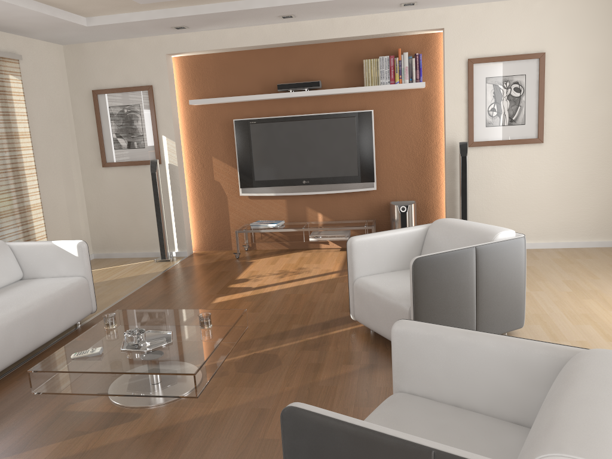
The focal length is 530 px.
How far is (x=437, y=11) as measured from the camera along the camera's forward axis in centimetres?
533

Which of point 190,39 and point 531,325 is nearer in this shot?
point 531,325

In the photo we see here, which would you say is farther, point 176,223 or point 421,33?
point 176,223

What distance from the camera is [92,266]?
6121 mm

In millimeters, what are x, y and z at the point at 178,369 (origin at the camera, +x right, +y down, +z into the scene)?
(-623, 684, 2598)

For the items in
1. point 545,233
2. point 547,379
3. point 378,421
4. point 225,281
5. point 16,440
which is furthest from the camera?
point 545,233

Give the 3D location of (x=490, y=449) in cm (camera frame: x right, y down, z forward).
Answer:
(59, 71, 170)

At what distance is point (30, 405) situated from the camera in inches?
116

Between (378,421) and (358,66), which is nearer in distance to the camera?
(378,421)

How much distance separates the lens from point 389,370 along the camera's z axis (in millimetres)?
3092

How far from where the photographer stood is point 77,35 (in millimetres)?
5554

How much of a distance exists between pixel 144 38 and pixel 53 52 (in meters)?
1.03

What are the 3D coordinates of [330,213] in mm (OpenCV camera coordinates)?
(289, -192, 6178)

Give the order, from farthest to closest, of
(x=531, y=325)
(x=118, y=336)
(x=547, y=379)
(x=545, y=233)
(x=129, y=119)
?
1. (x=129, y=119)
2. (x=545, y=233)
3. (x=531, y=325)
4. (x=118, y=336)
5. (x=547, y=379)

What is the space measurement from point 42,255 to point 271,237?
2599mm

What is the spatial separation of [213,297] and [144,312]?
1.21m

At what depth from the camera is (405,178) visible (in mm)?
5959

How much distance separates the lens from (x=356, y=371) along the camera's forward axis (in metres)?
3.11

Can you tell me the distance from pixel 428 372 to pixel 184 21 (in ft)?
14.6

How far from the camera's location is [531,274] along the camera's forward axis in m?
4.73

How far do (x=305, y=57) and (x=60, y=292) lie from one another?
359cm

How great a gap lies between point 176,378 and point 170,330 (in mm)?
404

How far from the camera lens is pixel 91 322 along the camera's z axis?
4236 mm
